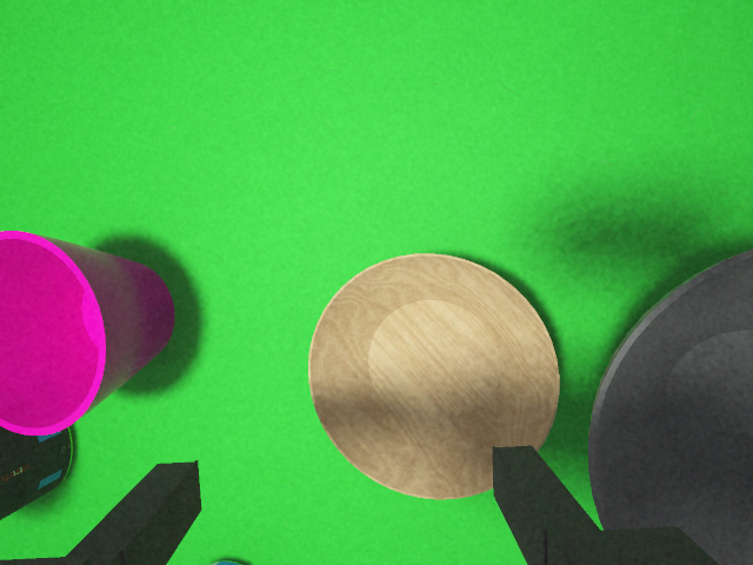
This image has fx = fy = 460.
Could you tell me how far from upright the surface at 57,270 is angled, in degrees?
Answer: 15
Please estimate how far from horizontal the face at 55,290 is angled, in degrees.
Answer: 74
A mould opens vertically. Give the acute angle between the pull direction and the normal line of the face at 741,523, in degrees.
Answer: 47
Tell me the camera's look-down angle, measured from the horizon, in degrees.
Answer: 75
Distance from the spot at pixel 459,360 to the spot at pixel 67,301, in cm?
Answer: 21.4
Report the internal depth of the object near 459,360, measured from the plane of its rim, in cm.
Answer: 2.2
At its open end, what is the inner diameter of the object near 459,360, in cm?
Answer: 10.4
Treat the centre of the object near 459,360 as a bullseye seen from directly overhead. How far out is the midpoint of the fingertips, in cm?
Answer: 1.6
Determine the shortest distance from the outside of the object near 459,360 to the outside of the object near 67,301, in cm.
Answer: 8.0
